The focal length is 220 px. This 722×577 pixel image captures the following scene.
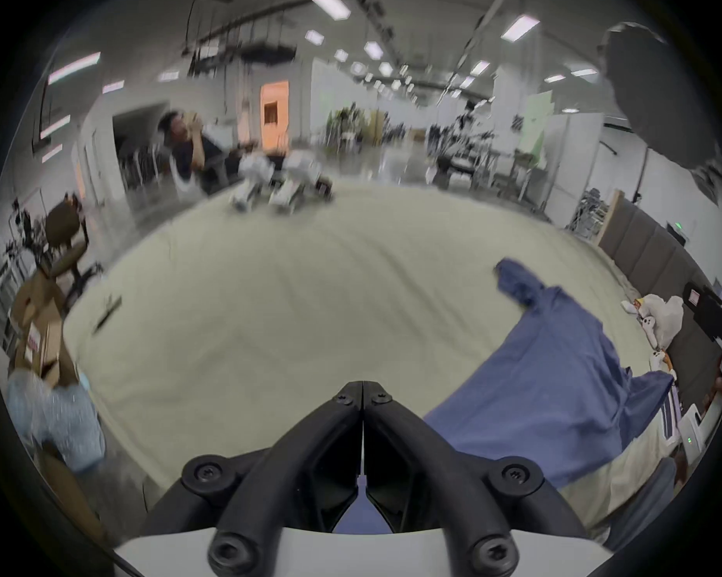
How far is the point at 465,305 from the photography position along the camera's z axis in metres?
0.363

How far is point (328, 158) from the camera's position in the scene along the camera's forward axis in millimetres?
4097

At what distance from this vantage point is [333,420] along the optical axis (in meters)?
0.074

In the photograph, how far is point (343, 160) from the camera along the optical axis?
3917mm

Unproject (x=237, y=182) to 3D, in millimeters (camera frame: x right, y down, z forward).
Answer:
(-807, -688, 1183)

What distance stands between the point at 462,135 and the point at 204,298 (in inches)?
165.68

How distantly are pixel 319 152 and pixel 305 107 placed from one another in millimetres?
2053

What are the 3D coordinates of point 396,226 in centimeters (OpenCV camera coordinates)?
(9.7, -16.7, 57.7)

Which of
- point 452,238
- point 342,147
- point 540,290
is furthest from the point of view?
point 342,147

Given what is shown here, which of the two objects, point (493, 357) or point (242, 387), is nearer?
point (242, 387)

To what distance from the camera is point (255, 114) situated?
4.909 metres

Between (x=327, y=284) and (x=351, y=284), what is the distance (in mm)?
43

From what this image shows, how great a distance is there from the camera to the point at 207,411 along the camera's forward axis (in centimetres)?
19.5

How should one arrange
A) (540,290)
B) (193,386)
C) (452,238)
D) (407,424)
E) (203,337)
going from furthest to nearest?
1. (452,238)
2. (540,290)
3. (203,337)
4. (193,386)
5. (407,424)

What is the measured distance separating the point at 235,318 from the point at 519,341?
46.8cm

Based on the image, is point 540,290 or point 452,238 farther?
point 452,238

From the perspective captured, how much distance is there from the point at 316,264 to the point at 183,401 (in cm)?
33.0

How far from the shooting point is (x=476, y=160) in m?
3.257

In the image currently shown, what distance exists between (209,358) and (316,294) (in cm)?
19.8

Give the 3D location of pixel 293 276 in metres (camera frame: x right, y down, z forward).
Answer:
(-0.124, -0.022, 0.393)

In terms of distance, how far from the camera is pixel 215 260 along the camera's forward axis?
16.53 inches

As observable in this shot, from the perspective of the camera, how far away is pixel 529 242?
614 mm

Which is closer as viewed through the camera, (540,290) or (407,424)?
(407,424)
